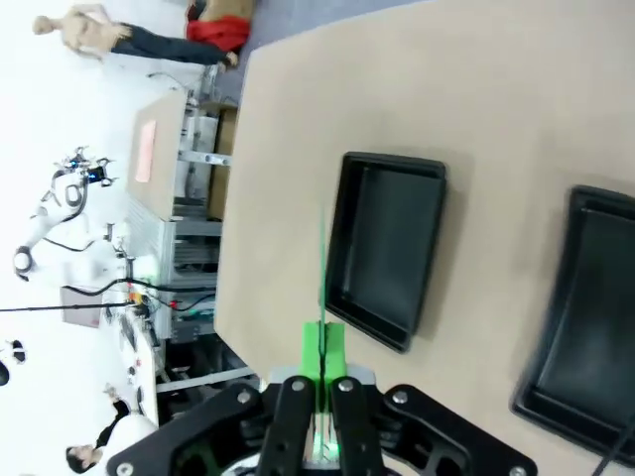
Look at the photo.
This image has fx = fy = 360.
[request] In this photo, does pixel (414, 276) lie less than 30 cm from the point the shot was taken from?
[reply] No.
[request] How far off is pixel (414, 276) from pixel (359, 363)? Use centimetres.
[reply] Pixel (359, 363) and pixel (414, 276) are 13.6 cm apart.
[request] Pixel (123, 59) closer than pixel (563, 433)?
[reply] No.
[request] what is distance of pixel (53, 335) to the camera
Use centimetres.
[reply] The distance between the lens and pixel (53, 335) is 226.7 cm.
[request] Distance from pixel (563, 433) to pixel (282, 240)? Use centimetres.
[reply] In the real scene, pixel (282, 240) and pixel (563, 433) are separated by 44.9 cm, point to point.
